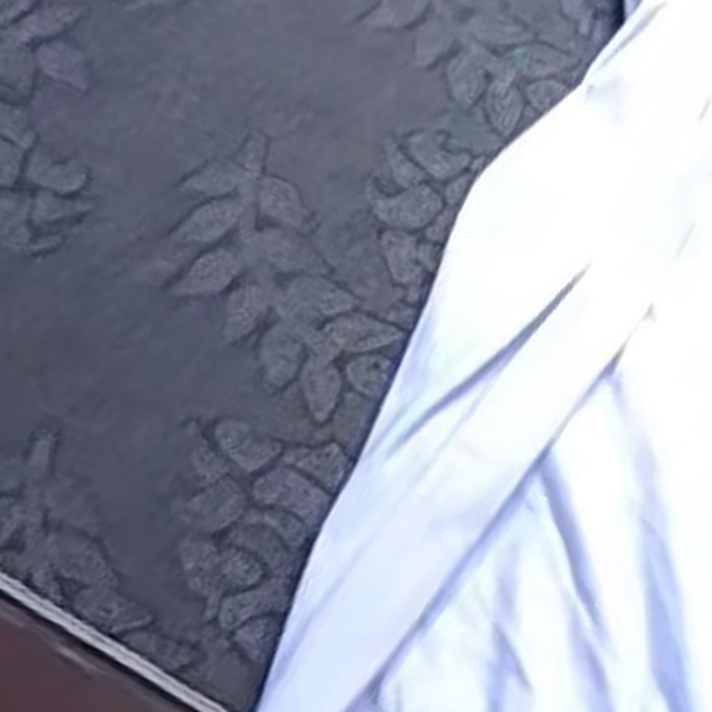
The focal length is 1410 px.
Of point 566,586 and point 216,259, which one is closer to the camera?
point 566,586

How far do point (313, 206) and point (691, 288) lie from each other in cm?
18.2

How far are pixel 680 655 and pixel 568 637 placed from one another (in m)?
0.047

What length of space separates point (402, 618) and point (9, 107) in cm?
31.8

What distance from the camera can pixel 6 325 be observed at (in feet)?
2.144

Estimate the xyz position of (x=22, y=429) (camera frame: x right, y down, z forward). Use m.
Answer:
(-0.147, 0.032, 0.638)

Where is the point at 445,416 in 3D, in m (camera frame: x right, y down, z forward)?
(0.038, 0.026, 0.599)

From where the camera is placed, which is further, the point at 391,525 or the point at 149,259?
the point at 149,259

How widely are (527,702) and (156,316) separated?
0.795 ft

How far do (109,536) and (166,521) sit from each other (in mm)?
25

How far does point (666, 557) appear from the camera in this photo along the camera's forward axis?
579 mm

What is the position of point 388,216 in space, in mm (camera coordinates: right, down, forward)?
(15, -66, 669)

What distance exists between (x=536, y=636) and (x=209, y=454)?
6.48 inches

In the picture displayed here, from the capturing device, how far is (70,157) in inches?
26.93

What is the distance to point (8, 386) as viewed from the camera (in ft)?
2.115

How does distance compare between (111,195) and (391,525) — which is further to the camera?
(111,195)

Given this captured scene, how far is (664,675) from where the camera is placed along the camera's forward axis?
21.97 inches

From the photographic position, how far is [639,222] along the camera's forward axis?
611mm

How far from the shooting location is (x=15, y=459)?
2.077ft

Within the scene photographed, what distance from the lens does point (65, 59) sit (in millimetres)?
700

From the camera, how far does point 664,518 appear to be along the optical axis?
587 mm
